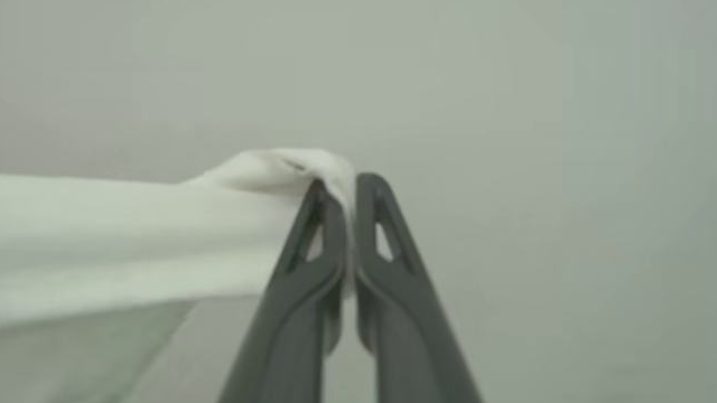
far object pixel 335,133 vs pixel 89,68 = pixel 335,133
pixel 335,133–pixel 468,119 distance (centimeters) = 8
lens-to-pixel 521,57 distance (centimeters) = 32
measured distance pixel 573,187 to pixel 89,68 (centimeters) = 30
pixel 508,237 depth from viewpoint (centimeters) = 36
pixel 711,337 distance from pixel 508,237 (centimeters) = 22
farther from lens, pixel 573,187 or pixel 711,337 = pixel 711,337
